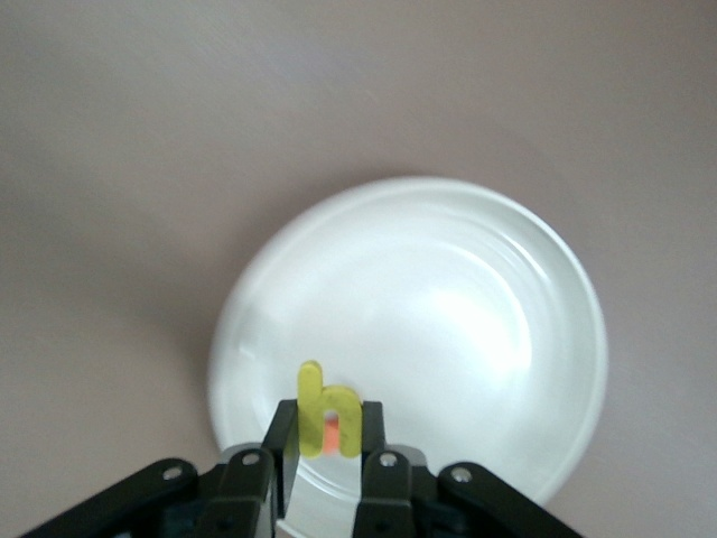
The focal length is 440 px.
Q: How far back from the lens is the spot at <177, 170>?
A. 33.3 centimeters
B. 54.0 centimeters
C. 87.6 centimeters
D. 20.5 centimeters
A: D.
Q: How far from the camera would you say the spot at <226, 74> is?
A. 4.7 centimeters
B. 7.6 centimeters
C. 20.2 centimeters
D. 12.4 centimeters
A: C.
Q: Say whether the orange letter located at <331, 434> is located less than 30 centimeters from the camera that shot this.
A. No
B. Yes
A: B.
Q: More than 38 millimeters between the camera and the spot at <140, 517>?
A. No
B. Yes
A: B.
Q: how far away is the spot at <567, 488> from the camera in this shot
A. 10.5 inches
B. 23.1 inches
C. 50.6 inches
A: A.
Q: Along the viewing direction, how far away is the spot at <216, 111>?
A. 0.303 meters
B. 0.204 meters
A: B.
